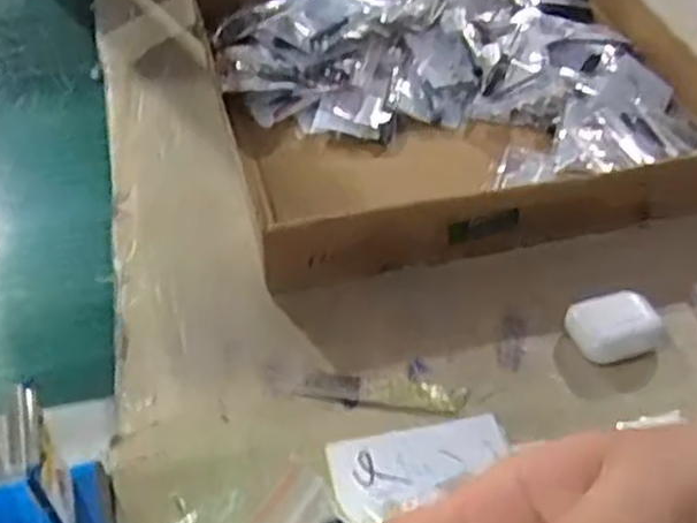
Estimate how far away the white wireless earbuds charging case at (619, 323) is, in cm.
54.8
